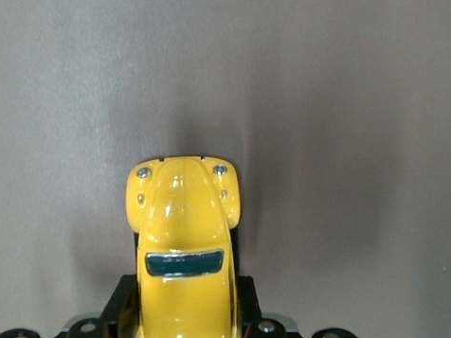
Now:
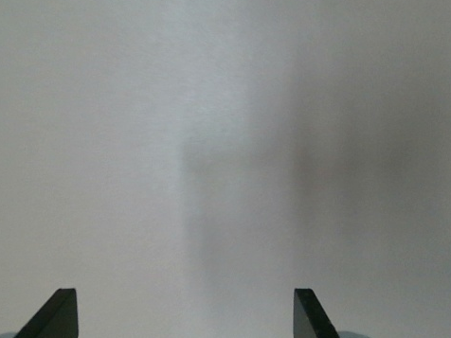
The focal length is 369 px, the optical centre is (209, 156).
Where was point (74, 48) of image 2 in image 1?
out of view
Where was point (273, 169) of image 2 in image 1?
[101, 220]
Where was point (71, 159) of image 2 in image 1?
out of view
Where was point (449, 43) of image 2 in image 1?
[366, 20]
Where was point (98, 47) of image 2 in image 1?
out of view
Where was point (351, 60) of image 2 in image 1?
[221, 41]
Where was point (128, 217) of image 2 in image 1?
out of view
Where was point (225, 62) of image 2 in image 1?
[10, 38]
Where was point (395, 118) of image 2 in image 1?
[291, 137]
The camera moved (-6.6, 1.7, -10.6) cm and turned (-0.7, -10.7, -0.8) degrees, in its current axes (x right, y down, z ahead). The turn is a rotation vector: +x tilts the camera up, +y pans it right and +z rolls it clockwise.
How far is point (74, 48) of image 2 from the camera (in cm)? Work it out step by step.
Match in image 1: out of view, so can't triangulate
Estimated depth ~ 28.6 cm
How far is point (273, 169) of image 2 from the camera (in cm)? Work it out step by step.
Match in image 1: (101, 220)
Lens distortion: small
Without the rotation = (101, 220) rotated by (0.7, 10.7, 0.8) degrees = (172, 212)
Shift in x = 172 - 273 = -101 px
Pixels from centre = 172 - 209 = -37 px
Depth = (focal length * move right - pixels from centre * move ahead) / shift = (369 * (-6.6) - (-37) * (-10.6)) / (-101) = (-2435.4 - 392.2) / (-101) = -2827.6 / (-101) = 28.0 cm
